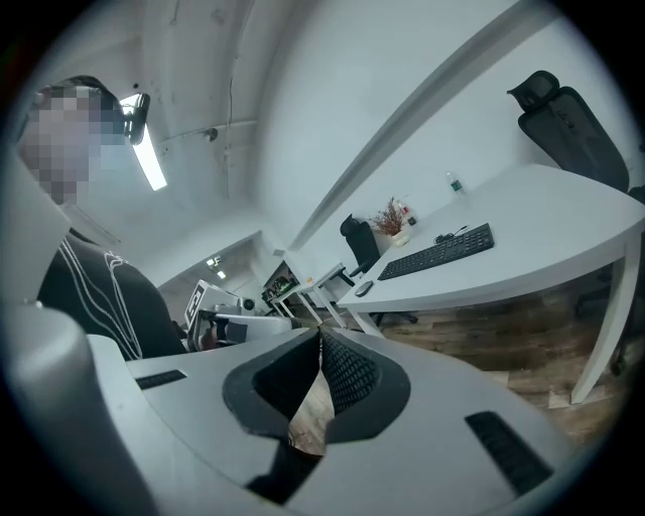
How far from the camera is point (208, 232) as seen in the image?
2.490m

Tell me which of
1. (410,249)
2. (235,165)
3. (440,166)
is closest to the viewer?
(410,249)

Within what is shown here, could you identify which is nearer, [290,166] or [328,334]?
[328,334]

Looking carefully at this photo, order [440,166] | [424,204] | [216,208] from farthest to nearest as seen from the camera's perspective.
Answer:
[216,208], [424,204], [440,166]

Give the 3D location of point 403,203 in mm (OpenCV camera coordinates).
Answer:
(690, -440, 1171)

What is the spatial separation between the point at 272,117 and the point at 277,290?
10.817 feet

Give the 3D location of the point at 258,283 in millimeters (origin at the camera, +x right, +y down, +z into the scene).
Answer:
(-2256, 1021, 5104)

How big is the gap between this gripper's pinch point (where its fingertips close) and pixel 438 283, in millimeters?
393

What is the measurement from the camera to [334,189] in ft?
5.044

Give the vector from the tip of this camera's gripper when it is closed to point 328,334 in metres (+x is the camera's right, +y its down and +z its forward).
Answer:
(0.011, 0.000, -0.011)

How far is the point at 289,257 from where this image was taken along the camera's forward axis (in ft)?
9.785

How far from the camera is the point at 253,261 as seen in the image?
5044 mm

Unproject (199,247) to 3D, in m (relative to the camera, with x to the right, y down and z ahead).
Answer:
(-2.256, -0.136, 2.344)

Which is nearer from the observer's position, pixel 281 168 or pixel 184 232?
pixel 281 168

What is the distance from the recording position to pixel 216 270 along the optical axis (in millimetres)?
4597

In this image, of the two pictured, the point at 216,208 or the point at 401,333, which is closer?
the point at 401,333

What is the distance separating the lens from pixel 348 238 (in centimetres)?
178.9

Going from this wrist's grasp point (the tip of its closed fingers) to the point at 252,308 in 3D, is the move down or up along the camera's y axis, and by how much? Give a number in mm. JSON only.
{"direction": "down", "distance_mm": 31}

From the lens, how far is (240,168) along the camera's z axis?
232.1cm

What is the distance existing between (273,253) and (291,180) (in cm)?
165.0

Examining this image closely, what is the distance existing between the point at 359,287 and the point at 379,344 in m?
0.640

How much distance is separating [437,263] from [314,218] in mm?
1802

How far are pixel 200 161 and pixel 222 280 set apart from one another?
4012 mm

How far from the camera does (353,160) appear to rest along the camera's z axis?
3.781 ft

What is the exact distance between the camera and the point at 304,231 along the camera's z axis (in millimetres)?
2369

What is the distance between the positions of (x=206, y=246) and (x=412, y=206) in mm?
3167

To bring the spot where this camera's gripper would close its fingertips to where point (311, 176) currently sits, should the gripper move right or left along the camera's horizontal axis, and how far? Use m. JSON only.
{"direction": "left", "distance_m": 0.108}
